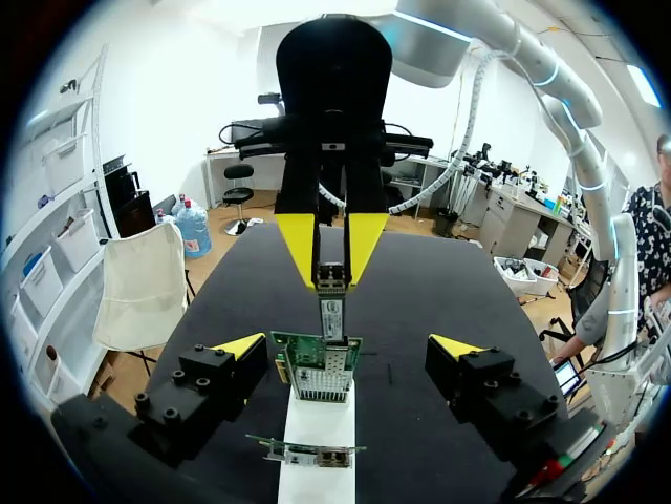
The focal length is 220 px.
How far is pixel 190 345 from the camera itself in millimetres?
257

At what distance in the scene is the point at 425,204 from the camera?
108.63 inches

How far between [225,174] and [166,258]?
55.91 inches

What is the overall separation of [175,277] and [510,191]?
8.106 feet

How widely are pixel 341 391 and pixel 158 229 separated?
1.065 metres

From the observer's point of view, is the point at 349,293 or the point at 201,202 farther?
the point at 201,202

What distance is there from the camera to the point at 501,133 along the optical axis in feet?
6.830

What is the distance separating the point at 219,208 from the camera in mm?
2522

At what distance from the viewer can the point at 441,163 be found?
7.190 feet

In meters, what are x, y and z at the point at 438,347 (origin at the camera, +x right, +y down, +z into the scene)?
(0.043, 0.042, 0.090)

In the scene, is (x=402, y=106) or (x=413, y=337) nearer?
(x=413, y=337)

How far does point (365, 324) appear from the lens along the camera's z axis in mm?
340

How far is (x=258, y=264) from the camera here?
0.442 m

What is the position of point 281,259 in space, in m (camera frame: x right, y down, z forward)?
(-0.137, 0.006, 0.460)

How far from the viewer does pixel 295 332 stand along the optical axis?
315mm

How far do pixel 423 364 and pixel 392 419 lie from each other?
3.81 inches

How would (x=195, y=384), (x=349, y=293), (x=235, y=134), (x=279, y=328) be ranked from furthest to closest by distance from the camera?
(x=235, y=134) → (x=349, y=293) → (x=279, y=328) → (x=195, y=384)

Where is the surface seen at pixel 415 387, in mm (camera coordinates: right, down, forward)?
(94, 176, 249)

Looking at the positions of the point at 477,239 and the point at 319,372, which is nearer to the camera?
the point at 319,372

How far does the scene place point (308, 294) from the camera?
38.4 centimetres

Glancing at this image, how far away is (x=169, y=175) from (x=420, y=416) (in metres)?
2.591

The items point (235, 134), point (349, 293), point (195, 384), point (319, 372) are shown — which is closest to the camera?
point (195, 384)

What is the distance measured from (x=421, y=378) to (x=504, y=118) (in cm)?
333.8
